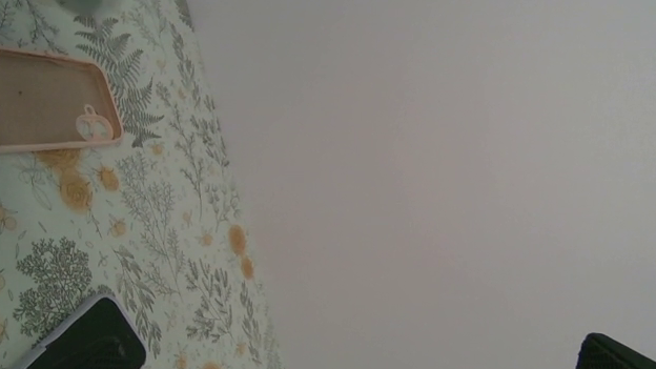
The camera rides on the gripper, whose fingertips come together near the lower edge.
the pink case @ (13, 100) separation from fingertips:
0.35 meters.
